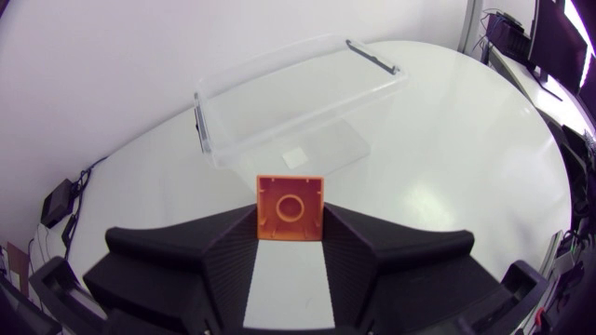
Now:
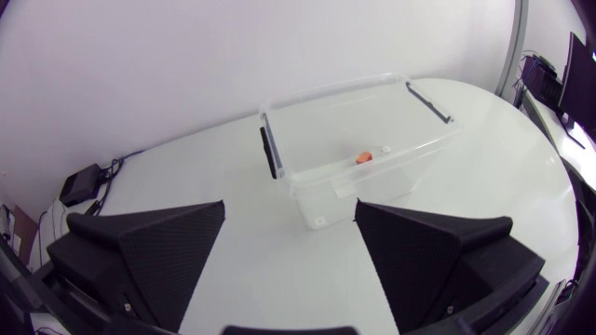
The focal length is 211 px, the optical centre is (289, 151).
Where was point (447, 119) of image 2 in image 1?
[392, 69]
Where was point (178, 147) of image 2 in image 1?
[136, 146]
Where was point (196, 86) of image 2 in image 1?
[144, 82]
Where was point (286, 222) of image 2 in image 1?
[240, 202]
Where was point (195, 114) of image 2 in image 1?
[148, 111]
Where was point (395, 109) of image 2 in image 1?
[340, 69]
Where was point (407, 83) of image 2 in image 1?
[347, 41]
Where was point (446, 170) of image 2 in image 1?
[408, 127]
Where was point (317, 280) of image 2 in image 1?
[278, 259]
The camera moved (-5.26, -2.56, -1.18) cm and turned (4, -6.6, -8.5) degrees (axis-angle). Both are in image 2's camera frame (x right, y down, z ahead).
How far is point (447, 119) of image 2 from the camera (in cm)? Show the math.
Same point in image 1: (392, 69)
Lens distortion: too large to triangulate
Depth by eye ≈ 26.3 cm
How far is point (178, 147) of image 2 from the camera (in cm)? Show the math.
Same point in image 1: (136, 146)
Lens distortion: too large to triangulate
Depth by eye ≈ 56.3 cm
